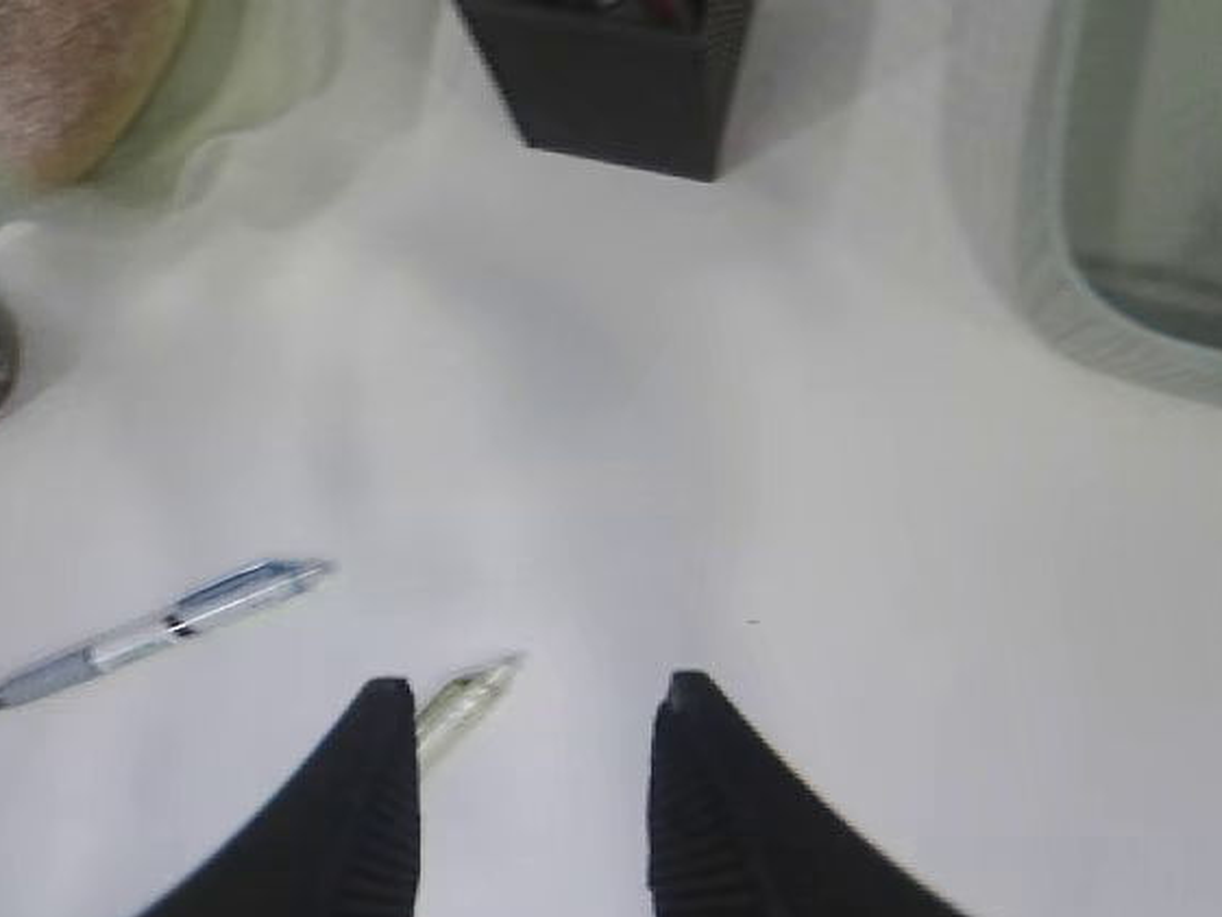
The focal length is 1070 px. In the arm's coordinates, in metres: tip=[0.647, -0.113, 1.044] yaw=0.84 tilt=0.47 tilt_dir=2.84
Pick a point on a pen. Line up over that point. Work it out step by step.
Pen: pixel (269, 582)
Where the gripper would land: (668, 553)
Offset right in the image ≈ -0.145 m
Offset up in the image ≈ -0.012 m
Image right, in the arm's axes = (cos(yaw), sin(yaw)) = (cos(0.84), sin(0.84)) = (0.667, 0.745)
Image up, in the arm's axes = (-sin(yaw), cos(yaw)) = (-0.745, 0.667)
Move = offset right * image right + offset up * image up = -0.145 * (0.667, 0.745) + (-0.012) * (-0.745, 0.667) = (-0.088, -0.116) m
New position = tip + move = (0.647, -0.113) + (-0.088, -0.116) = (0.559, -0.229) m
Length of the move = sqrt((-0.088)^2 + (-0.116)^2) = 0.146 m
Lined up before the move (within 0.02 m)? 0.146 >= 0.02, so no
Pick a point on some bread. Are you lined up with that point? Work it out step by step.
Bread: pixel (62, 75)
Where the gripper would land: (668, 553)
Offset right in the image ≈ -0.205 m
Offset up in the image ≈ 0.166 m
Image right, in the arm's axes = (cos(yaw), sin(yaw)) = (cos(0.84), sin(0.84)) = (0.667, 0.745)
Image up, in the arm's axes = (-sin(yaw), cos(yaw)) = (-0.745, 0.667)
Move = offset right * image right + offset up * image up = -0.205 * (0.667, 0.745) + 0.166 * (-0.745, 0.667) = (-0.260, -0.042) m
New position = tip + move = (0.647, -0.113) + (-0.260, -0.042) = (0.387, -0.155) m
Length of the move = sqrt((-0.260)^2 + (-0.042)^2) = 0.263 m
Lined up (within 0.02 m)? 0.263 >= 0.02, so no
